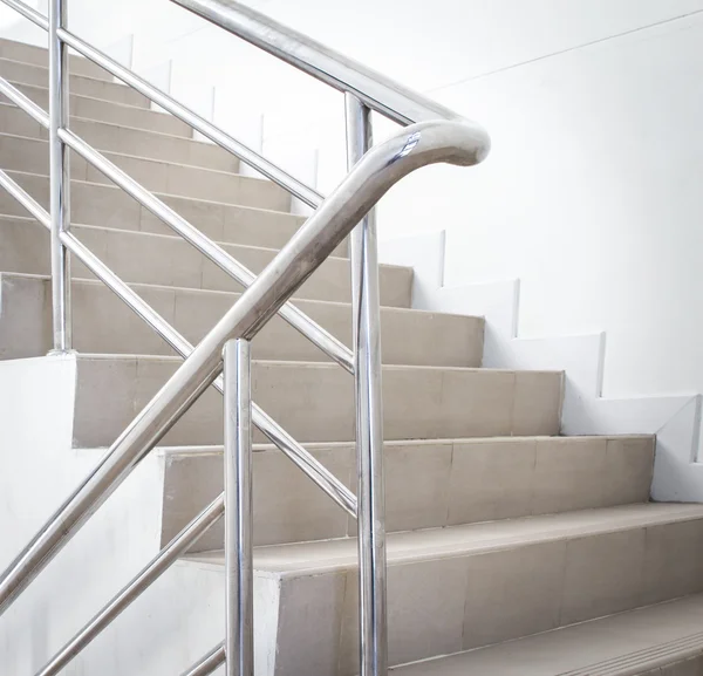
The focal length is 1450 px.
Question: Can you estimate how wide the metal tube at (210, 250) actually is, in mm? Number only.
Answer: 31

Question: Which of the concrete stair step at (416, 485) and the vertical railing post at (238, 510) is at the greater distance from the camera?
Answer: concrete stair step

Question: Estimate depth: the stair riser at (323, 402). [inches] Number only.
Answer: 147.5

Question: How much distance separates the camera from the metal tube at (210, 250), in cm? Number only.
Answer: 297.9

